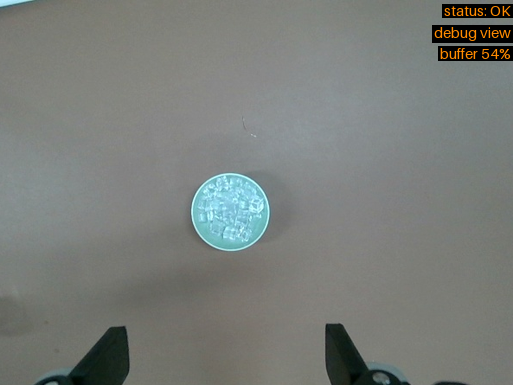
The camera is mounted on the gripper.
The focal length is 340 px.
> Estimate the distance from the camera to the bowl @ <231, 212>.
Roughly 0.596 m
